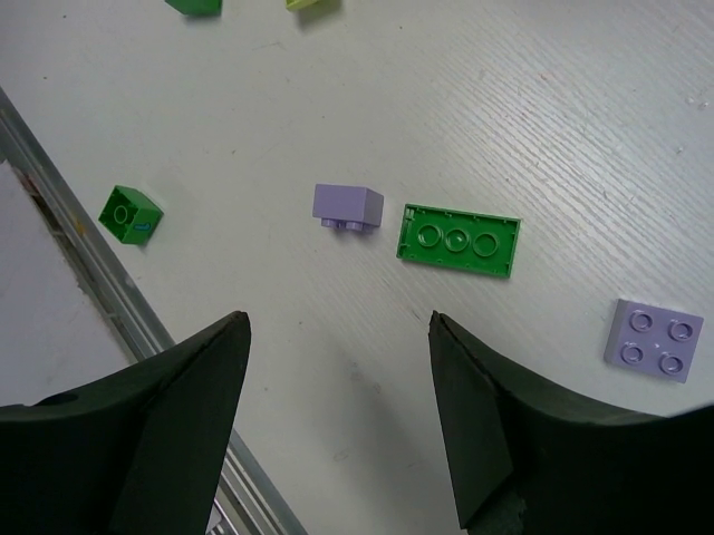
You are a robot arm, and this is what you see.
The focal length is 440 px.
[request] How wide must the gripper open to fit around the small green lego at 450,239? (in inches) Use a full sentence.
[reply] A grasp on the small green lego at 450,239 requires a jaw opening of about 1.2 inches.
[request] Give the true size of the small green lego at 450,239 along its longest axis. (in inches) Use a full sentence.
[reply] In the real world, the longest dimension of the small green lego at 450,239 is about 2.5 inches.
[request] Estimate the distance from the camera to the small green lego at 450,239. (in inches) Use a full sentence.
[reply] The small green lego at 450,239 has a depth from the camera of 9.7 inches.
